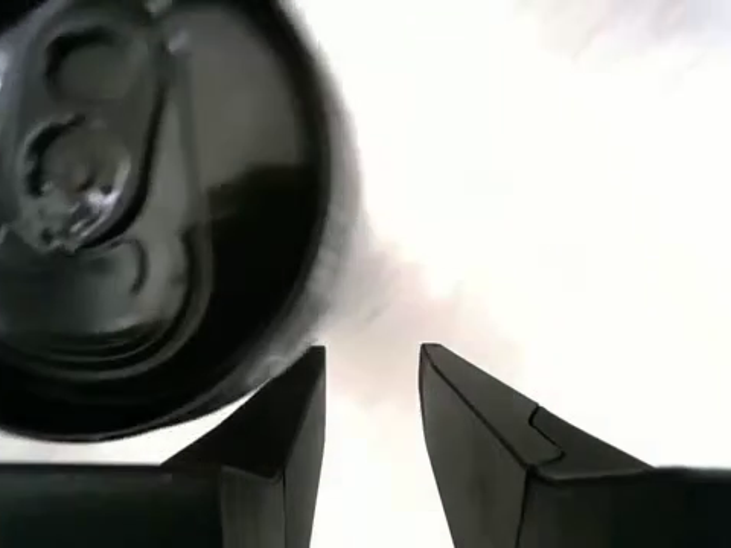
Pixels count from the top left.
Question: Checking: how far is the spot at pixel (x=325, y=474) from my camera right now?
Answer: Its depth is about 20.2 cm.

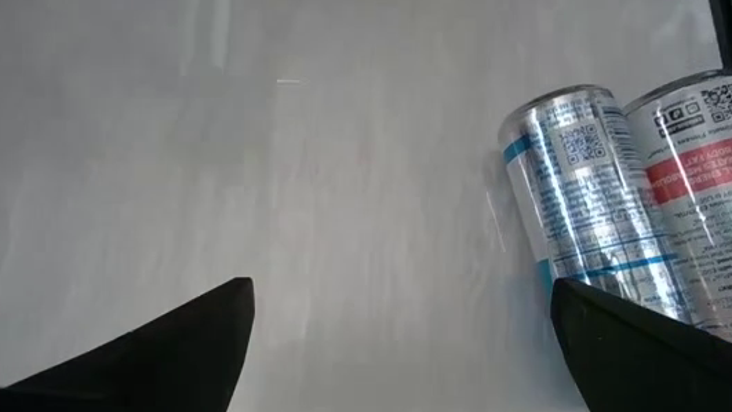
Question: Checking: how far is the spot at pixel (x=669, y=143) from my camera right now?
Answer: Its depth is about 18.6 cm.

